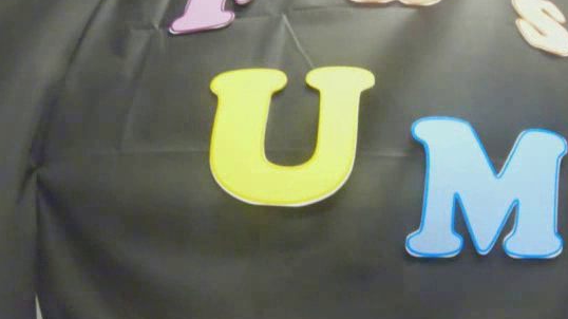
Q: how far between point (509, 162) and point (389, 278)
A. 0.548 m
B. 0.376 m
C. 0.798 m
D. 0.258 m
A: B
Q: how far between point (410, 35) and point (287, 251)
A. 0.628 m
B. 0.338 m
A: A
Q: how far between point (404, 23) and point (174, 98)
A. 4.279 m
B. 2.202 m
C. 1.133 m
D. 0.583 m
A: D
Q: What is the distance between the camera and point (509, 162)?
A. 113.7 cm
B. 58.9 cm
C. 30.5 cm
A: B
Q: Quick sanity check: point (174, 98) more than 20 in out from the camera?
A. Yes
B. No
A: A
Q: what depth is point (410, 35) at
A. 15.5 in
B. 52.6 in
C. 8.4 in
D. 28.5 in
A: D
